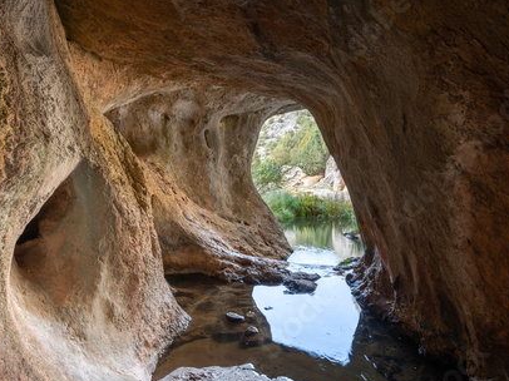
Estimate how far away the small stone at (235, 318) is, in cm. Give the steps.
Endpoints: (224, 315), (244, 319)
Actual size ≈ 23.4 cm
Size in the image = sqrt((244 - 224)^2 + (319 - 315)^2) = 20 px
Focal length ≈ 380 px
Distance from the camera = focal length * actual size / size in the image = 380 * 23.4 / 20 = 444.6 cm
